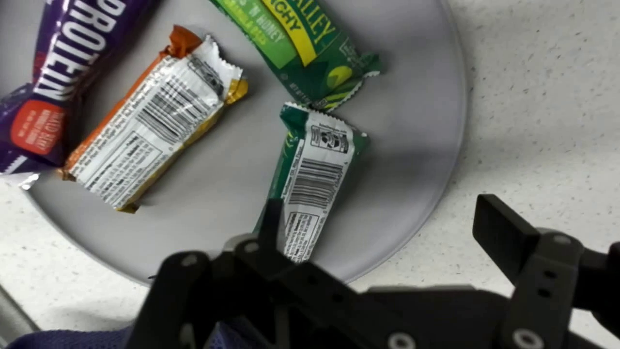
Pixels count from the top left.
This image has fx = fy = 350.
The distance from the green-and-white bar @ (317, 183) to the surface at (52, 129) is 14 cm.
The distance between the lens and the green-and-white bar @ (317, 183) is 21 cm.
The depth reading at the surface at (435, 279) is 29 cm.
